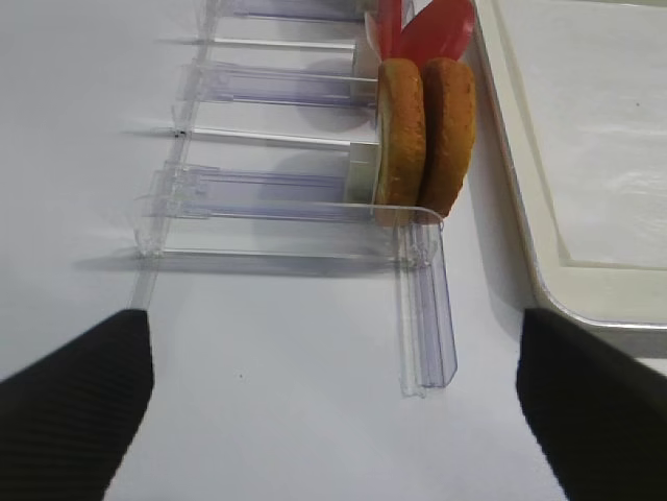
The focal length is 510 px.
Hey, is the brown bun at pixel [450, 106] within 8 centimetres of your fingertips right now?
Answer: No
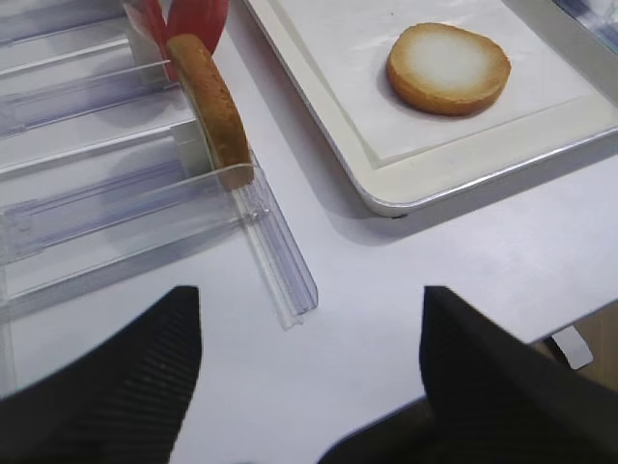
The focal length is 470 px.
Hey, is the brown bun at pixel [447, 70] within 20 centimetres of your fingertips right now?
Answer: No
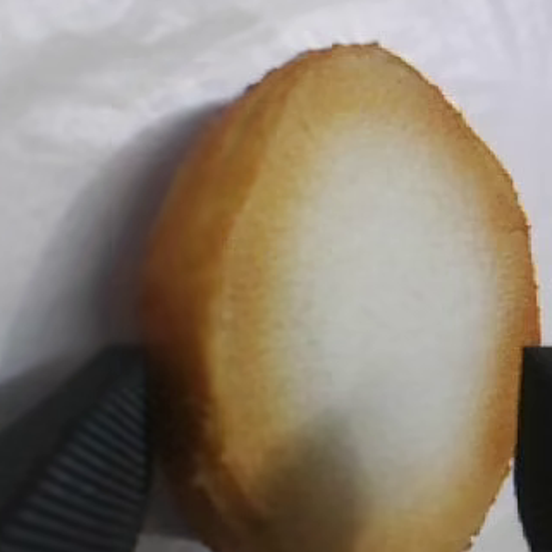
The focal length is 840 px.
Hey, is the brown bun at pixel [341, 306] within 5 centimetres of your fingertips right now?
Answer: Yes
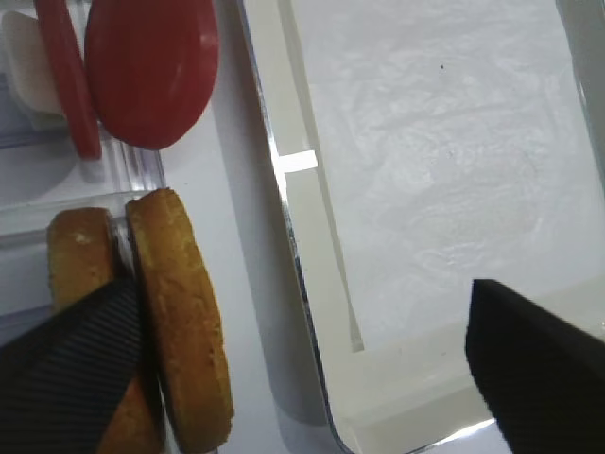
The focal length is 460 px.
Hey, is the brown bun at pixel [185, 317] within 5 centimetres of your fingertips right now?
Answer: Yes
